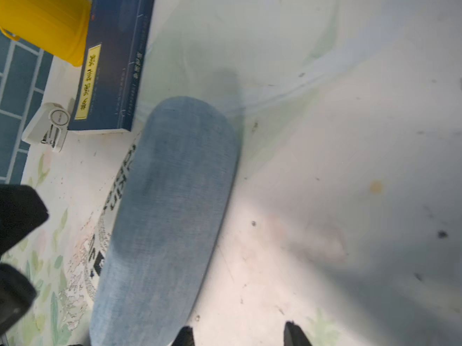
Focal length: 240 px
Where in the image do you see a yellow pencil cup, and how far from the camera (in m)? 36,14, 0.29 metres
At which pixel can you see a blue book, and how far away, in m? 116,54, 0.28 metres
